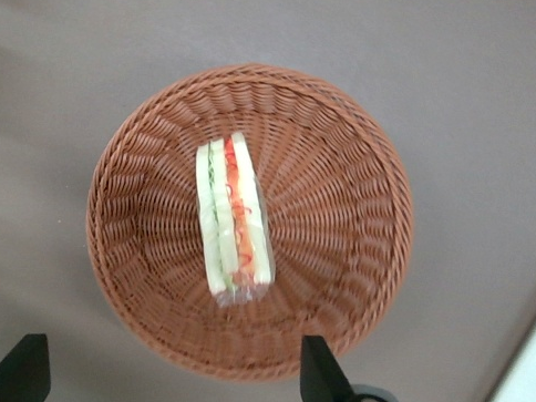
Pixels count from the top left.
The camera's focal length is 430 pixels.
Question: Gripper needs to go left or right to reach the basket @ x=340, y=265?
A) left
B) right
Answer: B) right

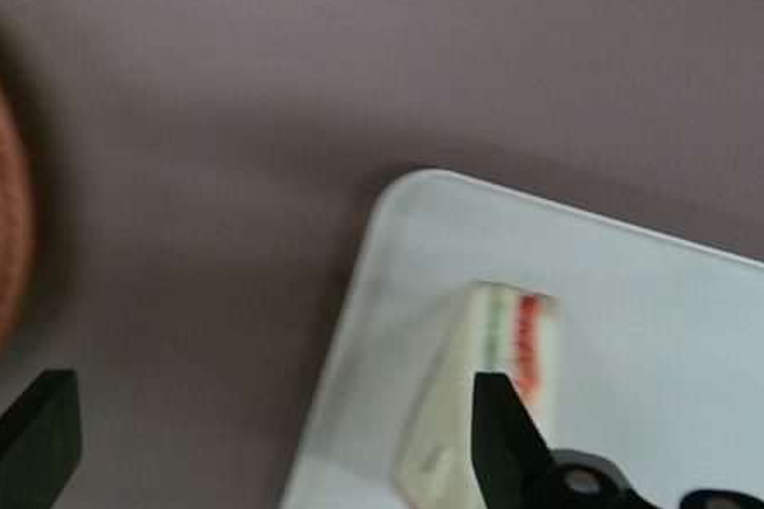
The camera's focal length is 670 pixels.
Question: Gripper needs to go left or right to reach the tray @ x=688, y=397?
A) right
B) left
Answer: A) right

